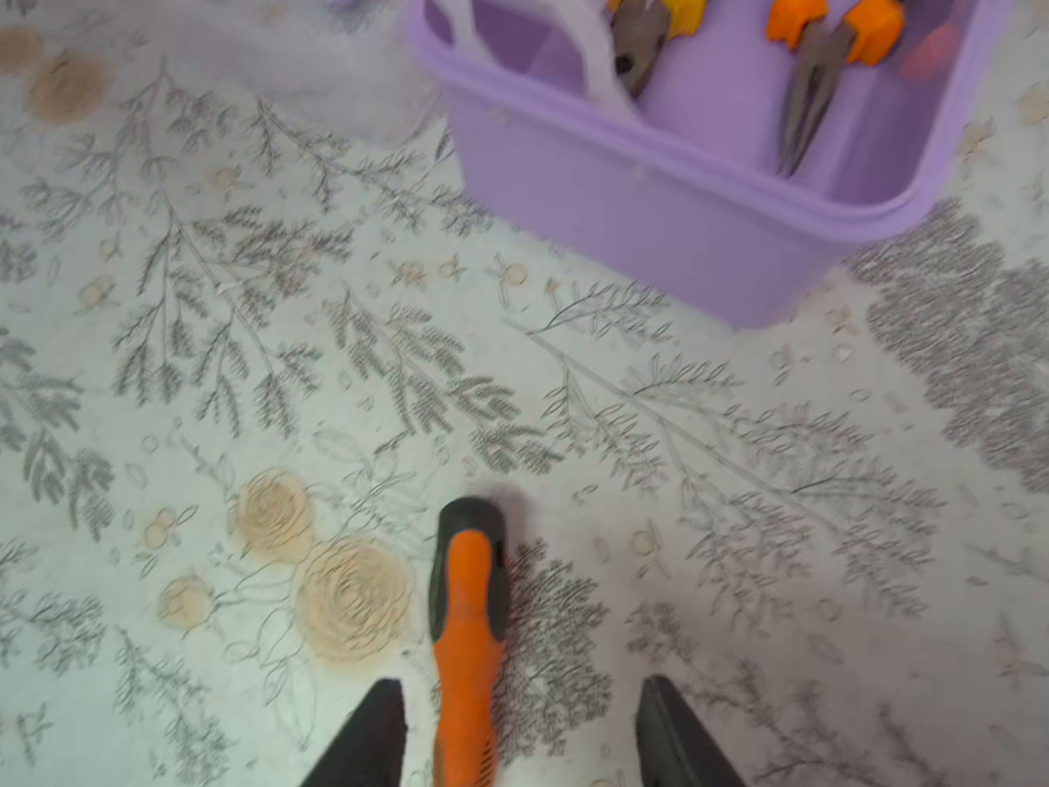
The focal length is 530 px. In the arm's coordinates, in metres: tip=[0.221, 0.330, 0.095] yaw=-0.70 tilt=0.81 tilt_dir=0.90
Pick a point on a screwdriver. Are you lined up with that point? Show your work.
Screwdriver: at (467, 685)
Spot straight below the gripper: (521, 665)
Gap right in the picture ≈ -0.015 m
Gap up in the picture ≈ -0.004 m
Picture right, in the arm's axes = (cos(yaw), sin(yaw)) = (cos(-0.70), sin(-0.70)) = (0.765, -0.644)
Picture up, in the arm's axes = (-sin(yaw), cos(yaw)) = (0.644, 0.765)
Move = gap right × picture right + gap up × picture up = -0.015 × (0.765, -0.644) + (-0.004) × (0.644, 0.765) = (-0.014, 0.007) m
Target = tip + move = (0.221, 0.330) + (-0.014, 0.007) = (0.207, 0.337) m
Length of the move = √((-0.014)² + 0.007²) = 0.016 m
Lined up (within 0.02 m)? 0.016 < 0.02, so yes
